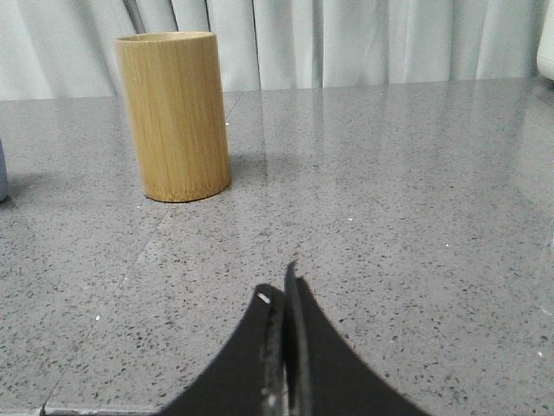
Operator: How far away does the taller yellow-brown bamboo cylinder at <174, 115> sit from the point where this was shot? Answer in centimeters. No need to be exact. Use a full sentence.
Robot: The camera sees the taller yellow-brown bamboo cylinder at <174, 115> at a depth of 33 cm.
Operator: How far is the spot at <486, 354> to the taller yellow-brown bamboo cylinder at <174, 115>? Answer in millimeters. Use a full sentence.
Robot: The taller yellow-brown bamboo cylinder at <174, 115> lies at a distance from the spot at <486, 354> of about 259 mm.
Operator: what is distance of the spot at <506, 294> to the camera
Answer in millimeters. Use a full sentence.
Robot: The spot at <506, 294> has a depth from the camera of 238 mm.
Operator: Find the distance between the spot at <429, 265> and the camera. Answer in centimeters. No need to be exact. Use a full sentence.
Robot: The range from the camera to the spot at <429, 265> is 26 cm.
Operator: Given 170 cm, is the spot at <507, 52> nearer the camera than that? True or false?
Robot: true
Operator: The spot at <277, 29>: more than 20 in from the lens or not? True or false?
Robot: true
